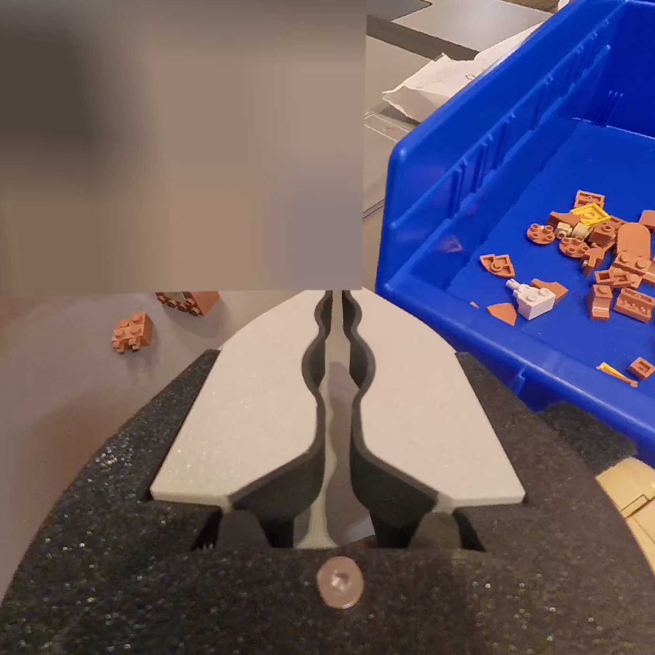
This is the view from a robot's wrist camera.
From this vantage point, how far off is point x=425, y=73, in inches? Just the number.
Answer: 13.5
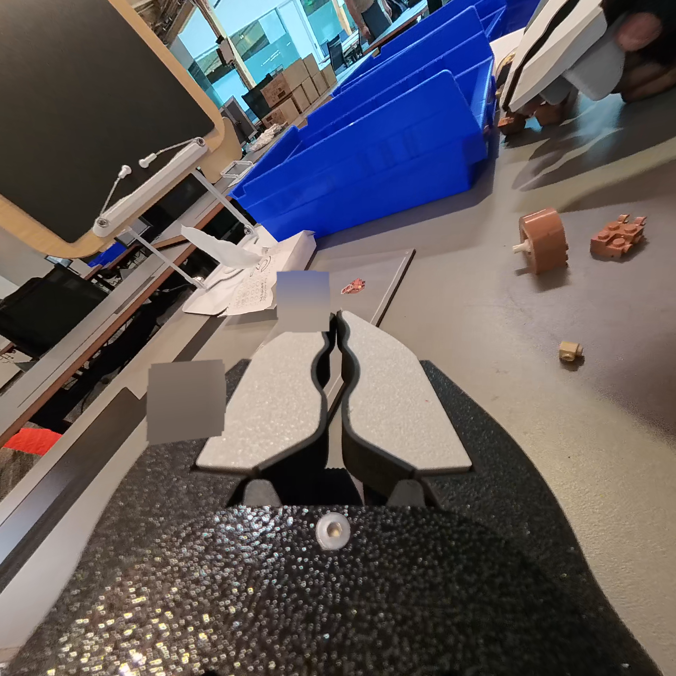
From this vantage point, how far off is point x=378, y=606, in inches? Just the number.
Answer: 1.6
